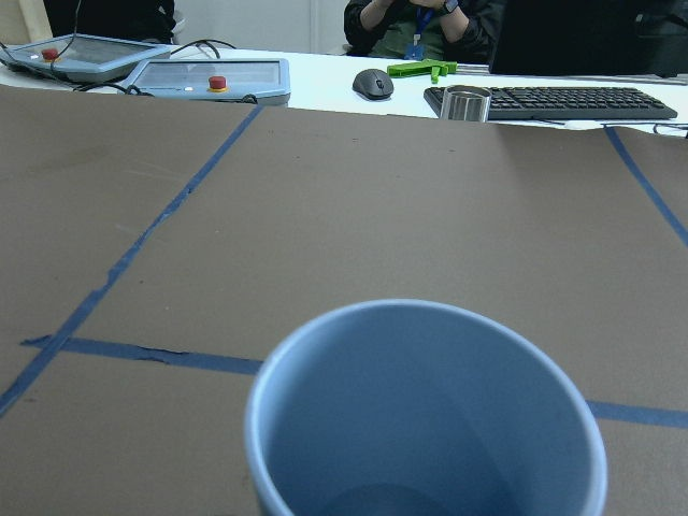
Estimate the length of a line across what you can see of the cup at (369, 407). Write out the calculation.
Actual size ≈ 7.9 cm
Edges: (247, 407), (588, 407)
Size in pixels = 588 - 247 = 341 px
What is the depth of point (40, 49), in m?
1.035
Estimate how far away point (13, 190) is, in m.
0.409
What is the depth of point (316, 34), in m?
2.344
